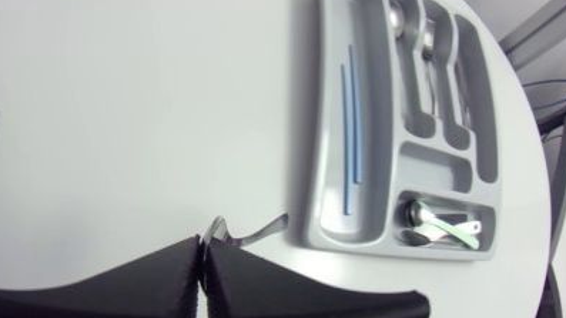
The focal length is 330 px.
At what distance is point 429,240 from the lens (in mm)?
340

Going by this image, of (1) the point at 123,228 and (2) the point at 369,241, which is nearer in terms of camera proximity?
(1) the point at 123,228

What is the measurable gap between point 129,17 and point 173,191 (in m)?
0.22

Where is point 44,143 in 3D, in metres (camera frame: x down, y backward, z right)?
(-0.017, -0.264, -0.238)

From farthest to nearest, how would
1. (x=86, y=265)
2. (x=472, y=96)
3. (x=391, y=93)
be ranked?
1. (x=472, y=96)
2. (x=391, y=93)
3. (x=86, y=265)

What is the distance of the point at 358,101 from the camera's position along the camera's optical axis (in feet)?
1.24

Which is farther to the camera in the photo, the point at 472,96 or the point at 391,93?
the point at 472,96

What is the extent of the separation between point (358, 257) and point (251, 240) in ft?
0.40

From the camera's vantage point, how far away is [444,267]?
1.190 feet

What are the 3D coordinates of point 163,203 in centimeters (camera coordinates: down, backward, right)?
(4.2, -28.7, -11.1)

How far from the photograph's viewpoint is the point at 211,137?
0.32 meters

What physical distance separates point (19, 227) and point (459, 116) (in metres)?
0.54

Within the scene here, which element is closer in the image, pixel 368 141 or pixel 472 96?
pixel 368 141

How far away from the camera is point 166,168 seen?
29.6 centimetres

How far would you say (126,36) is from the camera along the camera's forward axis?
0.32m

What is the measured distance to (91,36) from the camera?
30.6 centimetres

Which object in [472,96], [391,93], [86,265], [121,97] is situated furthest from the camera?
[472,96]

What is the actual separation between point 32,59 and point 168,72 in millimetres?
170

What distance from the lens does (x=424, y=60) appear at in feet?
1.43

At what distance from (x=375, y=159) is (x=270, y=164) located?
0.12 metres

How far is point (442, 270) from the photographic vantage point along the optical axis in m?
0.36

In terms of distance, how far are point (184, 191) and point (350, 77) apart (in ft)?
0.78

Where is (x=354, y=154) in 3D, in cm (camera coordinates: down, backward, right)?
(-0.5, -35.6, 8.0)
